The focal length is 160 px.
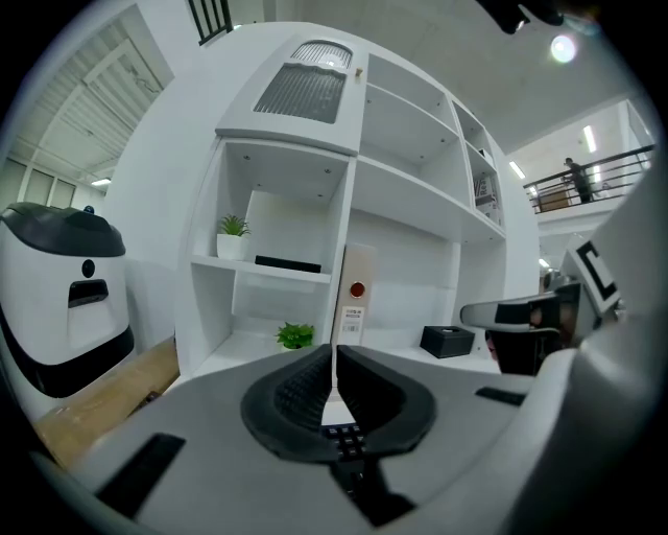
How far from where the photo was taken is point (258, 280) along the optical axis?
53.9 centimetres

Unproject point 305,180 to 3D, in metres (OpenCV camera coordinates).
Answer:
(-0.071, -0.224, 0.373)

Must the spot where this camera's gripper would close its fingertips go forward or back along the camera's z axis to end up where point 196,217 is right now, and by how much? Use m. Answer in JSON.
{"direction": "forward", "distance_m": 0.115}

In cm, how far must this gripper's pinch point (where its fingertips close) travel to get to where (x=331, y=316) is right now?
16.6

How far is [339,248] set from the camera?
276 mm

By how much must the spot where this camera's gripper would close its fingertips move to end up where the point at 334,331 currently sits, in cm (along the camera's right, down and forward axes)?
(-0.5, 6.2, 16.0)

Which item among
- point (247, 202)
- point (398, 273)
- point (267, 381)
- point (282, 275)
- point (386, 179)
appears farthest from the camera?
point (398, 273)

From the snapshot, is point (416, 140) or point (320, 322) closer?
point (320, 322)

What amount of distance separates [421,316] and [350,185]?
670 millimetres

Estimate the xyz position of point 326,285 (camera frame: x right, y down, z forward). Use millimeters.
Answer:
(-13, 37, 307)

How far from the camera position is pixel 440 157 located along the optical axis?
493 mm

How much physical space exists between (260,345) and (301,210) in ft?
1.55

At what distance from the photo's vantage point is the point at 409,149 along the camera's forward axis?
53.6 centimetres

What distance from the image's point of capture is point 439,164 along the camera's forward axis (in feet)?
1.65

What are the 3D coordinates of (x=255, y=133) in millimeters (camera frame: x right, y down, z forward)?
(-152, -262, 234)

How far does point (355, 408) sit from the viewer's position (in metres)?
0.08

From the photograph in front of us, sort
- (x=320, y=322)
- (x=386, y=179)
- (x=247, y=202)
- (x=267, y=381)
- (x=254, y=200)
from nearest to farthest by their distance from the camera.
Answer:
(x=267, y=381)
(x=320, y=322)
(x=386, y=179)
(x=247, y=202)
(x=254, y=200)

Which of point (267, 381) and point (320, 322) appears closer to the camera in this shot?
point (267, 381)

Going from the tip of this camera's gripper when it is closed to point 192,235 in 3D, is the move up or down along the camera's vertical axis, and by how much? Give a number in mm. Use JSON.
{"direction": "up", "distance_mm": 110}

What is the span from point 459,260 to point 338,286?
783mm

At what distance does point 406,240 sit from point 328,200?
393 mm

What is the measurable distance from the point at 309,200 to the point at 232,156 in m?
0.26

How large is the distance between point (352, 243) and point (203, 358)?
41.2 cm

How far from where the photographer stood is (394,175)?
31.6 cm

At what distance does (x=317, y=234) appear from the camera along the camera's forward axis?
0.57 meters

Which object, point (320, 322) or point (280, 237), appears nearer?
point (320, 322)

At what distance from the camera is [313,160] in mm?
291
